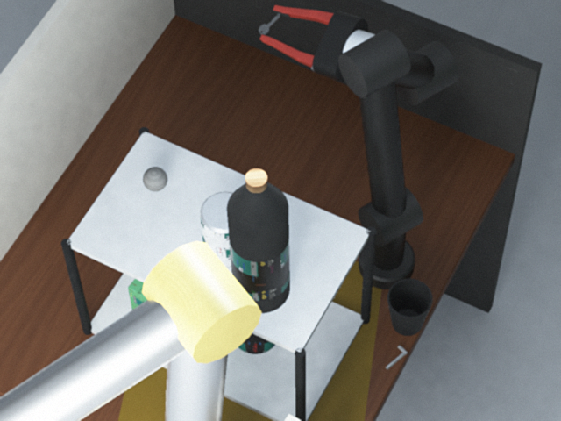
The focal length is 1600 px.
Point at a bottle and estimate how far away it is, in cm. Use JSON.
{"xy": [260, 240], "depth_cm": 226.1}
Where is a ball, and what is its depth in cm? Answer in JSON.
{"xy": [155, 179], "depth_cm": 253.2}
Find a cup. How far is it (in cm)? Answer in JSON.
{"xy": [408, 305], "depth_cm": 276.8}
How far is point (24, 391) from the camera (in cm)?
202.2
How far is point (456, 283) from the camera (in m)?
3.426
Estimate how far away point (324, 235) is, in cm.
251.6
